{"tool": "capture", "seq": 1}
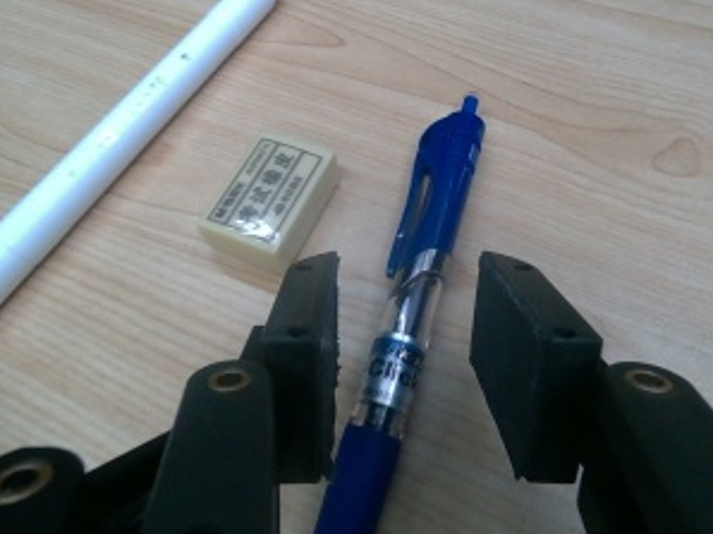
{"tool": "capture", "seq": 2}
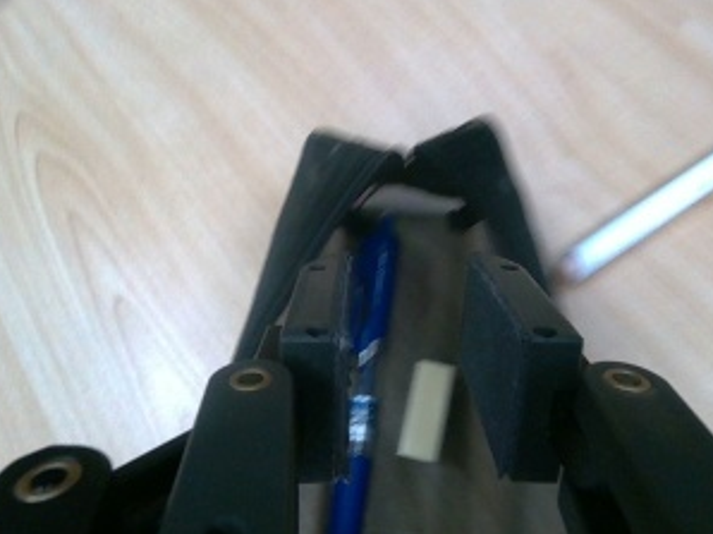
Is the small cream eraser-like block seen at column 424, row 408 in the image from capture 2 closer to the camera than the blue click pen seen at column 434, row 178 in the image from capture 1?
Nope

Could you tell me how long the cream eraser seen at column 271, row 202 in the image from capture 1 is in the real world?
0.033 m

